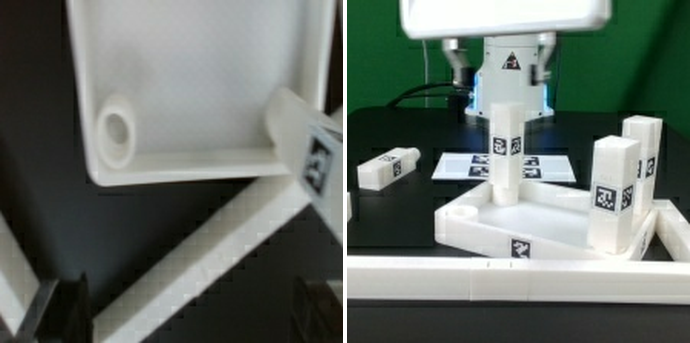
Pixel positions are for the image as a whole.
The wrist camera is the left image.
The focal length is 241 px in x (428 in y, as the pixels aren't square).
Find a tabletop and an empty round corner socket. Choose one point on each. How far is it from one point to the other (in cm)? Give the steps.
Tabletop: pixel (161, 230), depth: about 26.9 cm
Empty round corner socket: pixel (115, 135), depth: about 23.1 cm
Difference in the image plane: about 7.0 cm
Depth difference = 26.9 - 23.1 = 3.8 cm
Straight-line distance = sqrt(difference in the image plane^2 + depth difference^2) = sqrt(7.0^2 + 3.8^2) = 8.0 cm
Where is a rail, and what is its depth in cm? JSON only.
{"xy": [215, 253], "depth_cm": 24.7}
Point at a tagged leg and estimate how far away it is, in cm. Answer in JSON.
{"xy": [314, 146], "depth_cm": 17.6}
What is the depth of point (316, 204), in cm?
17.0
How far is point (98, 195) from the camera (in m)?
0.253
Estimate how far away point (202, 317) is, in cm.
30.3
